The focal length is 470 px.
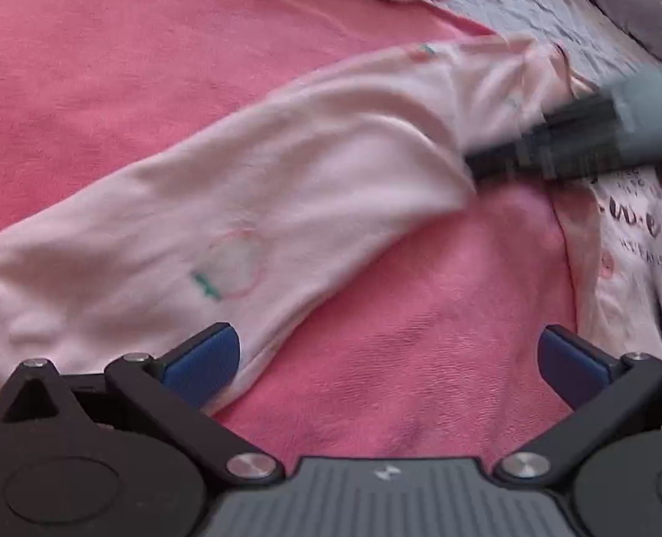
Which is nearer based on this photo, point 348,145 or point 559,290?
point 348,145

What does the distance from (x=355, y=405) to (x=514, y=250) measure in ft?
0.47

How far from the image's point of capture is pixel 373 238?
0.21 m

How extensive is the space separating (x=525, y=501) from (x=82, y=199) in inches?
6.19

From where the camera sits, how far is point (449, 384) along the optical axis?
19.1cm

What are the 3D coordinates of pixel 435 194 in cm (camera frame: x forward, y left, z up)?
(23.9, -5.5, 3.9)

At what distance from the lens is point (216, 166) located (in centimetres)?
18.2

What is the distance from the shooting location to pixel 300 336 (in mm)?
174

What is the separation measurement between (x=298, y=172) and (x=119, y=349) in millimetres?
108

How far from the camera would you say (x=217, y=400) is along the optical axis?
14.7 cm

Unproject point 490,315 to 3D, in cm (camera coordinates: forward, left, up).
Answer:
(22.1, -7.8, -2.4)

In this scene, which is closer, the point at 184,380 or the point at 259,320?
the point at 184,380

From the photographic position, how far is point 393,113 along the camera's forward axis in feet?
0.81

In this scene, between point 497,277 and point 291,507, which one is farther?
point 497,277

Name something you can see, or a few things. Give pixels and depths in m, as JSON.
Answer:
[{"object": "pale pink long-sleeved garment", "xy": [239, 200], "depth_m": 0.184}, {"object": "bright pink blanket", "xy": [76, 50], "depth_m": 0.180}]

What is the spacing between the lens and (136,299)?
0.493 ft

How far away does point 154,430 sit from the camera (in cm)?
7.5

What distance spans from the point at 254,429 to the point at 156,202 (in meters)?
0.09
